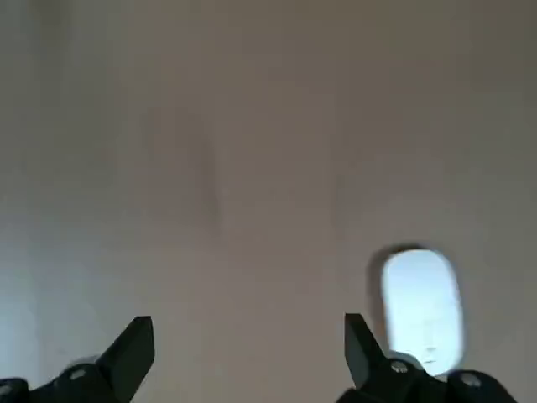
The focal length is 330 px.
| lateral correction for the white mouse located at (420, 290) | 13.3 centimetres right |
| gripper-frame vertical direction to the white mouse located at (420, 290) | down |
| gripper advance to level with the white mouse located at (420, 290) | 10.8 centimetres |
